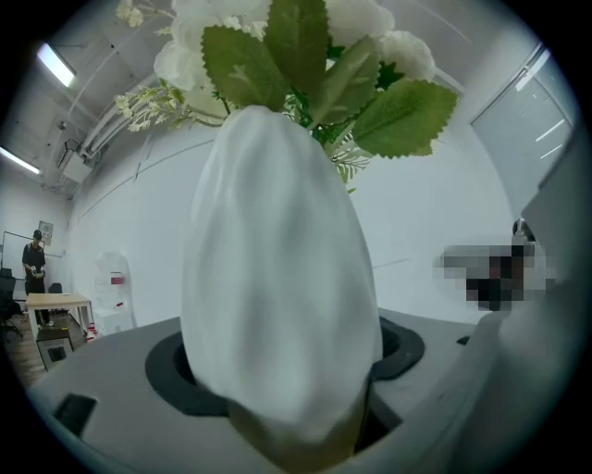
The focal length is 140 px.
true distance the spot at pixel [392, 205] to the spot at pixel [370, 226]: 11 inches
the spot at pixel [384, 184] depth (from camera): 37 inches
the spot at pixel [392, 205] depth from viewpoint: 35 inches
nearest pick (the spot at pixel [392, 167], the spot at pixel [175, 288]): The spot at pixel [175, 288]
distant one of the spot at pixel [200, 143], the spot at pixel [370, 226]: The spot at pixel [200, 143]
